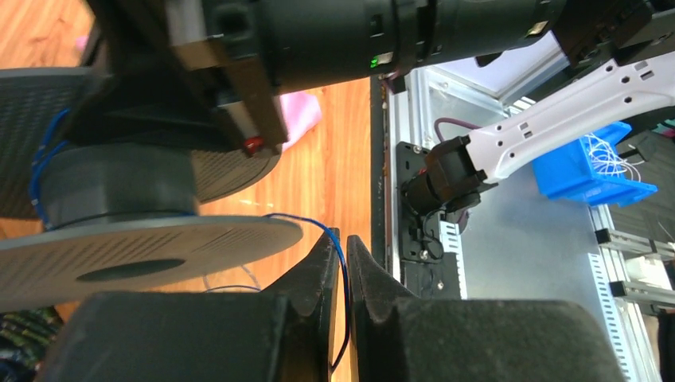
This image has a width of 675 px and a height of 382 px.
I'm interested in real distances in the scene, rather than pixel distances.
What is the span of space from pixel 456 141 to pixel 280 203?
0.235 m

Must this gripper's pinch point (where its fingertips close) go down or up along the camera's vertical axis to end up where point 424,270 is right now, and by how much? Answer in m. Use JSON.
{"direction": "down", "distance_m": 0.094}

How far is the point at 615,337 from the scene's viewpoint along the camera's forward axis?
2.089 feet

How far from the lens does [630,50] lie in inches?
5.12

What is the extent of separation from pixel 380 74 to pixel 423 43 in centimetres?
1.9

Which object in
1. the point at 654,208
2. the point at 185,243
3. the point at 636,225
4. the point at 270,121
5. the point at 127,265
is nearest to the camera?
the point at 270,121

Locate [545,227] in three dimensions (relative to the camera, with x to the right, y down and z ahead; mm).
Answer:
(395, 64, 667)

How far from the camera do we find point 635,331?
0.670 meters

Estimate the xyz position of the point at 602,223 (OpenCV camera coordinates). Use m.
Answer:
(0.581, 0.064, 0.761)

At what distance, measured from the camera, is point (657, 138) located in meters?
3.062

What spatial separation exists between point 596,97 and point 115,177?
1.307 feet

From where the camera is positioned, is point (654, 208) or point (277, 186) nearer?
point (277, 186)

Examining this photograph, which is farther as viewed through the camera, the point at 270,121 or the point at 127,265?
the point at 127,265

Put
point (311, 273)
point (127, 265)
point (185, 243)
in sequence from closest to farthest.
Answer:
1. point (311, 273)
2. point (185, 243)
3. point (127, 265)

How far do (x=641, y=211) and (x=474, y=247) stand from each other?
273.3 cm

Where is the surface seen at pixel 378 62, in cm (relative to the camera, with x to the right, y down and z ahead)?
(1.2, -4.6, 11.9)

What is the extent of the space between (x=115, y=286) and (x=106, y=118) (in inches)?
4.74

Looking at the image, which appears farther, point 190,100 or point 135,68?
point 190,100

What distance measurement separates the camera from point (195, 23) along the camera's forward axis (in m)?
0.073

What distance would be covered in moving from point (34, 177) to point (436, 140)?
56.4cm

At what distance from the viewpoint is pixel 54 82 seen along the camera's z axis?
12.8cm

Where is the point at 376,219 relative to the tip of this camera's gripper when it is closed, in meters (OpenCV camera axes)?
(0.049, 0.019, 0.368)

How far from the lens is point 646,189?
669mm

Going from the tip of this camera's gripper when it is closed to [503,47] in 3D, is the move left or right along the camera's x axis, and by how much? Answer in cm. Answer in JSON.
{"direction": "right", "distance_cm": 6.1}

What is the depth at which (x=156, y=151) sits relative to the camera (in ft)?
0.583

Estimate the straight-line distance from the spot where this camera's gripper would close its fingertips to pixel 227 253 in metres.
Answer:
0.093

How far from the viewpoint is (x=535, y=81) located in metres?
0.704
